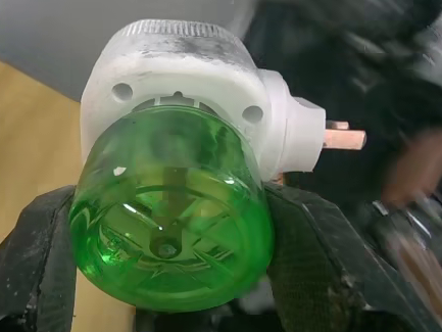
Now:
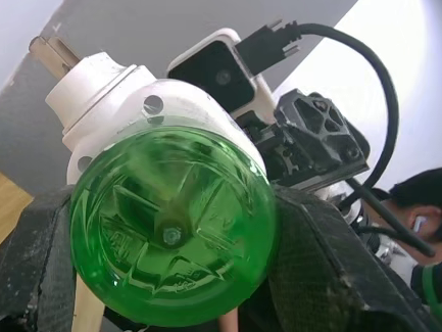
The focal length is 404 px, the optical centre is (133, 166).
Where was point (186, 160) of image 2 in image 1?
moved
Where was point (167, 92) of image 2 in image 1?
moved
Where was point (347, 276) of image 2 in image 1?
on the gripper
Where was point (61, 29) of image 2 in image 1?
out of view
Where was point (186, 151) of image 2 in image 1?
moved
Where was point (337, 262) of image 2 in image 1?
on the gripper
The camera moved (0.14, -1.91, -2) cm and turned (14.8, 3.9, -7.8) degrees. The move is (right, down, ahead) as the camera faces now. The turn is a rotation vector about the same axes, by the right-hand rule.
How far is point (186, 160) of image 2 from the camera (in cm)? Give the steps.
In image 1: it moved, so can't triangulate
Depth: about 8.7 cm
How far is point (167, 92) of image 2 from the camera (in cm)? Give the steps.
In image 1: it moved, so can't triangulate
Depth: about 11.3 cm
